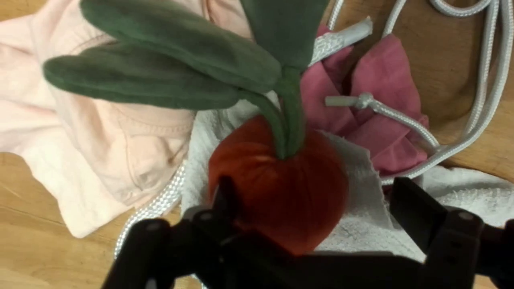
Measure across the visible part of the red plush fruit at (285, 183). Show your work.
Physical size ≈ 7.5 cm
Edge pixels: (216, 149), (343, 211)
Apparent size = √((343 − 216)² + (211 − 149)²) = 141 px
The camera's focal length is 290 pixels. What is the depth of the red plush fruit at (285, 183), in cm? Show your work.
Distance from the camera = focal length × physical size ÷ apparent size = 290 × 7.5 ÷ 141 = 15.4 cm
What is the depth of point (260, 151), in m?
0.15
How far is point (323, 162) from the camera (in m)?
0.15
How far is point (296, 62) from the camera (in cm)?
17.4
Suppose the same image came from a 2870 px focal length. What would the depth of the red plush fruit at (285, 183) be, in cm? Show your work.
Distance from the camera = focal length × physical size ÷ apparent size = 2870 × 7.5 ÷ 141 = 152.7 cm
